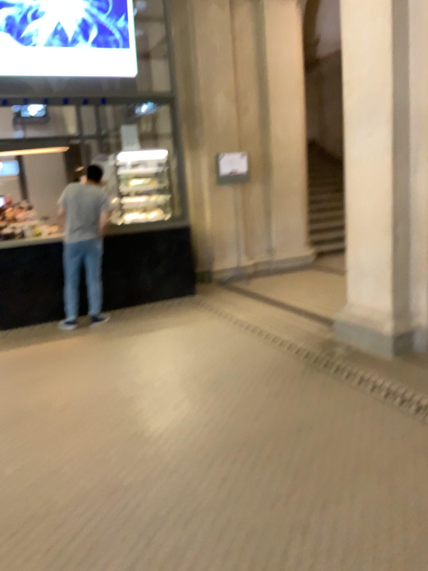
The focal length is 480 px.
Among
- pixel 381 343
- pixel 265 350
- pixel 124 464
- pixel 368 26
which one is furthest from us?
pixel 265 350

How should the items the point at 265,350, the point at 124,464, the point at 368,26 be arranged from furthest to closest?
the point at 265,350 → the point at 368,26 → the point at 124,464

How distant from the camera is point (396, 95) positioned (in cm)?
356

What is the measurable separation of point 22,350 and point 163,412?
216 centimetres

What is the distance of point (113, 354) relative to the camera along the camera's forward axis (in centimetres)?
435

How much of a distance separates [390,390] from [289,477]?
117 cm

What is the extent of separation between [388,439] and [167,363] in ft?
6.36

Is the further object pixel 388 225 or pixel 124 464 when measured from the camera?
pixel 388 225

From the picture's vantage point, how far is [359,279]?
409 centimetres

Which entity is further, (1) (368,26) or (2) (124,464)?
(1) (368,26)

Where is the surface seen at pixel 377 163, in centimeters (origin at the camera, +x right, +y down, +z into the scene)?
(125, -94, 372)

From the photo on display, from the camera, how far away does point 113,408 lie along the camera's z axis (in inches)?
129

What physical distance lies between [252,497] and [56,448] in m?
1.24

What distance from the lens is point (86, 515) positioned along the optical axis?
2.21 meters

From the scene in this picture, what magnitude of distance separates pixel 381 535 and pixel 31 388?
2759mm

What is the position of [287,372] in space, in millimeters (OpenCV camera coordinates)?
(552, 673, 3648)

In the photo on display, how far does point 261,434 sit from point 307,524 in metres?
0.77

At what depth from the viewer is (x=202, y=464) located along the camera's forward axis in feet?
8.36

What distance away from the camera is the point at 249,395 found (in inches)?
131

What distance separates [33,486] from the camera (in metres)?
2.46

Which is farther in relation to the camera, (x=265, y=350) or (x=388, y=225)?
(x=265, y=350)

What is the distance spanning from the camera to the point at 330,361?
3.80m

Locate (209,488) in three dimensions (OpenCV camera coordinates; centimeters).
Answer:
(-3, 100, 234)
